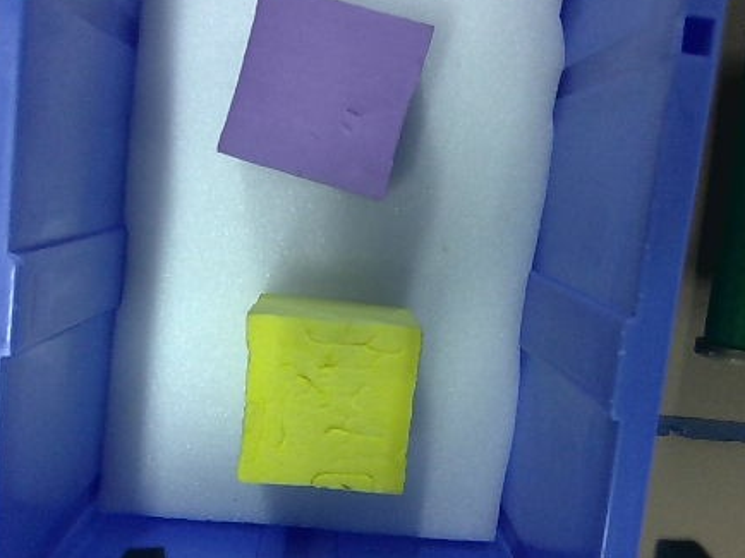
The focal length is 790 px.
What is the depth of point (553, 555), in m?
0.277
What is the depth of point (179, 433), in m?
0.334
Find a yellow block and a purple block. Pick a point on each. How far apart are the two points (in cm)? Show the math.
Yellow block: pixel (332, 371), depth ≈ 27.5 cm
Purple block: pixel (332, 69), depth ≈ 26.2 cm
Difference in the image plane ≈ 10.1 cm
Depth difference = 27.5 - 26.2 = 1.3 cm
Distance = sqrt(difference in the image plane^2 + depth difference^2) = sqrt(10.1^2 + 1.3^2) = 10.2 cm
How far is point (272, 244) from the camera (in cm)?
32.8
